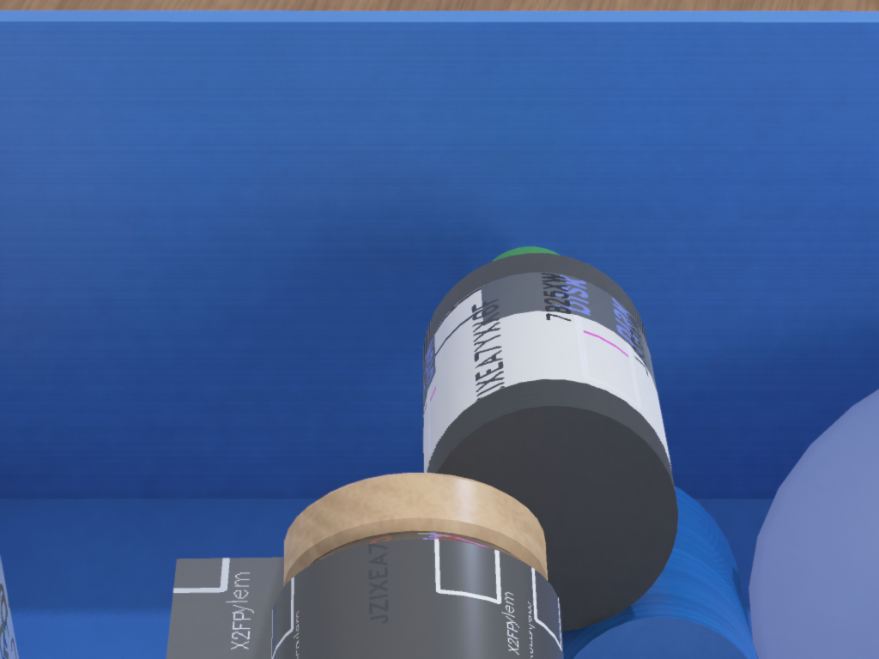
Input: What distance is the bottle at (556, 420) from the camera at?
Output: ~68.9 centimetres
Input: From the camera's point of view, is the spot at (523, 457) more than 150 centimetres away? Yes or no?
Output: no
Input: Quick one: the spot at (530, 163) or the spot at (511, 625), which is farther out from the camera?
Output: the spot at (530, 163)
